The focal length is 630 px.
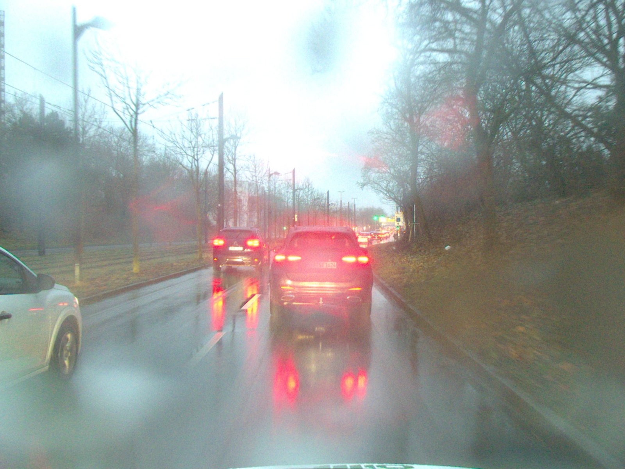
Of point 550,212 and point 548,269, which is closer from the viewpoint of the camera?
point 548,269

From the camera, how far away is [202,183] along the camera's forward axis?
30.1 meters

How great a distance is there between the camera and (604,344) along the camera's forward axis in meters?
6.61

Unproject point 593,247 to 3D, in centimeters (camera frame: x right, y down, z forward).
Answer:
(487, 22, 1077)

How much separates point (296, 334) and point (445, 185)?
86.0 ft

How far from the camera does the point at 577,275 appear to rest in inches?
381

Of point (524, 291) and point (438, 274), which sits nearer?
point (524, 291)

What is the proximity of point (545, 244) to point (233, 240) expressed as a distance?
1232 centimetres

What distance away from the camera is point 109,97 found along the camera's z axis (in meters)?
19.1

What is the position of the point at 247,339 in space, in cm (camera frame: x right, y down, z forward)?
(-107, 166, 1047)

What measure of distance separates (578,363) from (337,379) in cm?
489

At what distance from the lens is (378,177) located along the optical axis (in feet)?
34.3

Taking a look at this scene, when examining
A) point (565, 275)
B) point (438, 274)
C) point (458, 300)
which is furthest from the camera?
point (438, 274)

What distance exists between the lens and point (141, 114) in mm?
20023

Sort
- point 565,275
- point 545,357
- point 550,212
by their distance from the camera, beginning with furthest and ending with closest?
point 550,212 > point 565,275 > point 545,357

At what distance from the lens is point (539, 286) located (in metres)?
10.5

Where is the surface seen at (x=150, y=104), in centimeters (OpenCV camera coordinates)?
(-506, -390, 1991)

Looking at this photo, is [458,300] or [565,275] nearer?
[565,275]

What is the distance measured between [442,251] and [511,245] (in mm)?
6278

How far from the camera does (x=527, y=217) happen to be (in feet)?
58.2

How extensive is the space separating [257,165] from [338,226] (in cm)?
4032

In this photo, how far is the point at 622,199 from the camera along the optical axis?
41.8 feet

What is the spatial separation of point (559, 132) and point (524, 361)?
15364mm
